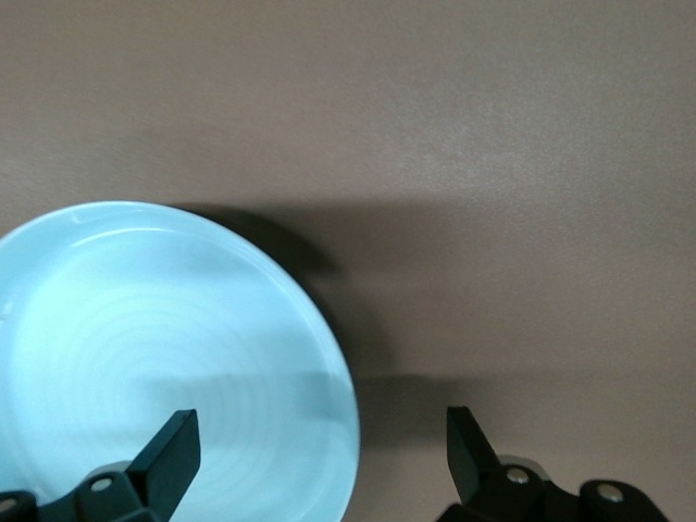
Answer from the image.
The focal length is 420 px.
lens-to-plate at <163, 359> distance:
18.7 cm
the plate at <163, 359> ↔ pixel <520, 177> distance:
16.9 cm
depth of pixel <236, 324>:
18.1 cm
